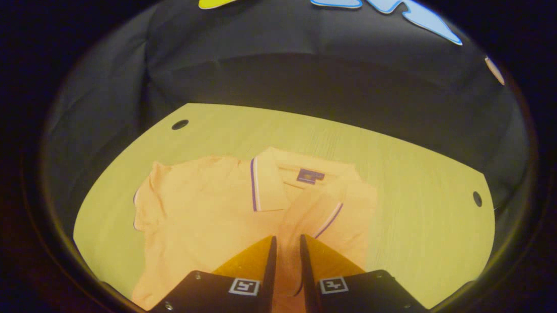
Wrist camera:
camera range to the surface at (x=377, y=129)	361 mm
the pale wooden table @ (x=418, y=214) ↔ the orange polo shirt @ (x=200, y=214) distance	330 mm
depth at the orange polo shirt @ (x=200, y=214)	185 mm
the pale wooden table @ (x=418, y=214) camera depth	172 mm
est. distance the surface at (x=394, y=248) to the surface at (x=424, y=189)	163 mm
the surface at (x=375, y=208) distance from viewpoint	193 mm
